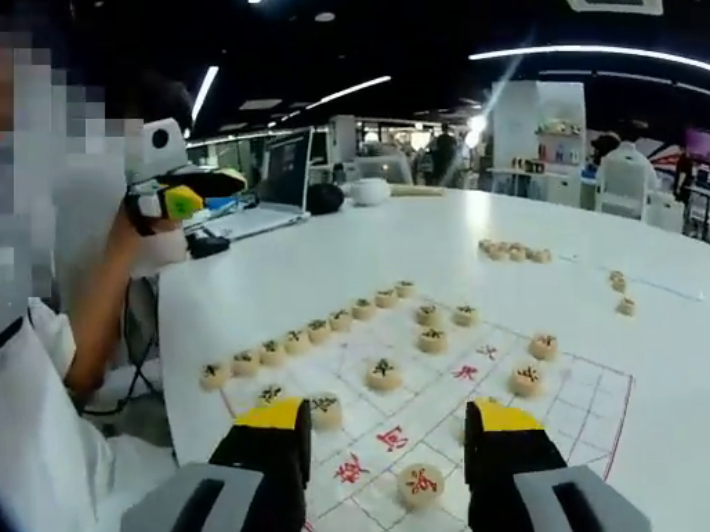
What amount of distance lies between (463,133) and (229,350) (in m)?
5.61

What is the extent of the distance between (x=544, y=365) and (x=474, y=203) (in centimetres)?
79.9

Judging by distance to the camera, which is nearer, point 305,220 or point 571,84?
point 305,220

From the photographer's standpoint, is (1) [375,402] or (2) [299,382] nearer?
(1) [375,402]

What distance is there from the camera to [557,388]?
0.18 metres

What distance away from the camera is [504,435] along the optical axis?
72 millimetres

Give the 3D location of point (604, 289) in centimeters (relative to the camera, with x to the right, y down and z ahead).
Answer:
(34.6, 3.3, 30.0)

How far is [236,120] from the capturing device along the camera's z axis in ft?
17.15

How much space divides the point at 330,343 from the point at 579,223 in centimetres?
76.2

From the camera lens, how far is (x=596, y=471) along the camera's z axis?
0.326 feet

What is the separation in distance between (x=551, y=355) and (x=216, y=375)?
0.976ft

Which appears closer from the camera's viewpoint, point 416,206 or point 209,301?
point 209,301

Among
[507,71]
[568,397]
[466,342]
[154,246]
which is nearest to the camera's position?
[568,397]

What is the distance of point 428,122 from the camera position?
197.94 inches

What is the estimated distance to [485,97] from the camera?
4.27 metres

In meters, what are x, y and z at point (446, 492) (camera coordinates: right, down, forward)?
(0.048, 0.130, 0.124)

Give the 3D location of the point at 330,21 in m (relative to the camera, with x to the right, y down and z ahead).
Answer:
(-0.375, -2.840, 2.528)

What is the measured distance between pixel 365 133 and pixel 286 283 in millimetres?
5671

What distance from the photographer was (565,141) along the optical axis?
9.585ft

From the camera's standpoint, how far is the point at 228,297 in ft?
1.30

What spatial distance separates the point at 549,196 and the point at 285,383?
11.114 ft

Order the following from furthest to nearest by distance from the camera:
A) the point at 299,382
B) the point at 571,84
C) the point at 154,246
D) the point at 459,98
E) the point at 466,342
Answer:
the point at 459,98
the point at 571,84
the point at 154,246
the point at 466,342
the point at 299,382

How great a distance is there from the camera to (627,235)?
1.667ft
